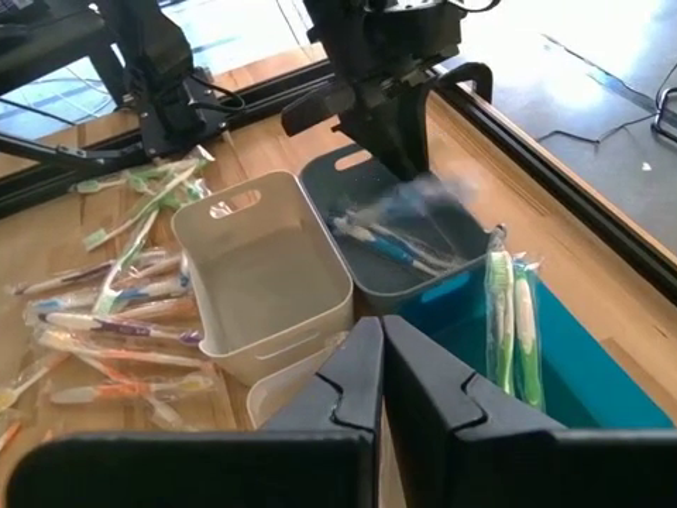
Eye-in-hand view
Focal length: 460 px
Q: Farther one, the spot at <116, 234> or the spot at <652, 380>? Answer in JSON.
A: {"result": "spot at <116, 234>"}
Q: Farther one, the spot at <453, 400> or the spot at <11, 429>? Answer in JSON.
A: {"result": "spot at <11, 429>"}
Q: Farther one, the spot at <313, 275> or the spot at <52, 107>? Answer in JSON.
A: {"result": "spot at <52, 107>"}
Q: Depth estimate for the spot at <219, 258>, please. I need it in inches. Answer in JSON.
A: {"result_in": 20.6}
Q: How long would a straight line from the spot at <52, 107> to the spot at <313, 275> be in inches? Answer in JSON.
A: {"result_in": 101.2}
